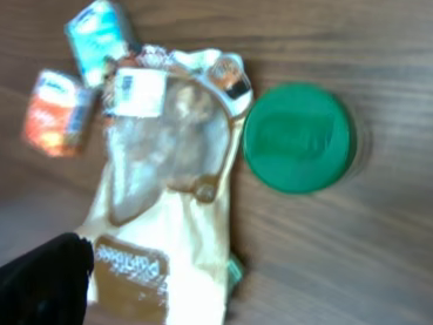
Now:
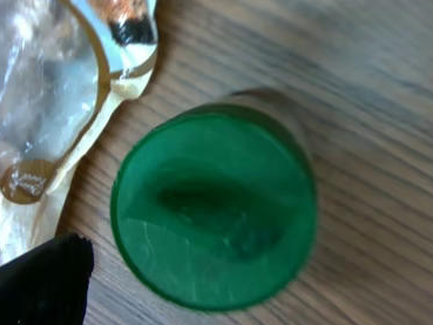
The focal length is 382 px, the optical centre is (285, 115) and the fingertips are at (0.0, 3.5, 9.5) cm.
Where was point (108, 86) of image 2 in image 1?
[233, 125]
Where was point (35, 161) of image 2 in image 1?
[206, 176]
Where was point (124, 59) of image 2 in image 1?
[238, 107]
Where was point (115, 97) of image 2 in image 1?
[238, 131]
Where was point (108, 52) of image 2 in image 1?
[228, 106]
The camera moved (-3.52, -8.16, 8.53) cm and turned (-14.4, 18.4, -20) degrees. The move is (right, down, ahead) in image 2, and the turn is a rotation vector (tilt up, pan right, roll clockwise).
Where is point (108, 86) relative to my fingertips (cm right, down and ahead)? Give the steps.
Match in image 1: (233, 125)
Lens distortion: small
Without the rotation = (233, 125) rotated by (14.4, -18.4, 20) degrees = (113, -20)
Shift in y = -20 - 86 = -106 px
Pixels from centre = -20 - 115 = -135 px
Depth = (focal length * move down - pixels from centre * move ahead) / shift = (382 * (-8.16) - (-135) * 8.53) / (-106) = (-3117.12 - (-1151.55)) / (-106) = -1965.57 / (-106) = 18.5 cm
Right of the camera = (x - centre x) * depth / focal length = (108 - 285) * 18.5 / 382 = -8.6 cm
Down from the camera = (y - centre y) * depth / focal length = (86 - 115) * 18.5 / 382 = -1.4 cm
Offset = (right, down, depth) - fingertips = (-8.6, -1.4, 18.5) - (0.0, 3.5, 9.5) = (-8.6, -4.9, 9.0) cm
Between the fingers? no
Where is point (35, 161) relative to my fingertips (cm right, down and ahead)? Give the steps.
Match in image 1: (206, 176)
Lens distortion: small
Without the rotation = (206, 176) rotated by (14.4, -18.4, 20) degrees = (64, 24)
Shift in y = 24 - 161 = -137 px
Pixels from centre = 24 - 115 = -91 px
Depth = (focal length * move down - pixels from centre * move ahead) / shift = (382 * (-8.16) - (-91) * 8.53) / (-137) = (-3117.12 - (-776.23)) / (-137) = -2340.89 / (-137) = 17.1 cm
Right of the camera = (x - centre x) * depth / focal length = (35 - 285) * 17.1 / 382 = -11.2 cm
Down from the camera = (y - centre y) * depth / focal length = (161 - 115) * 17.1 / 382 = 2.1 cm
Offset = (right, down, depth) - fingertips = (-11.2, 2.1, 17.1) - (0.0, 3.5, 9.5) = (-11.2, -1.4, 7.6) cm
Between the fingers? no
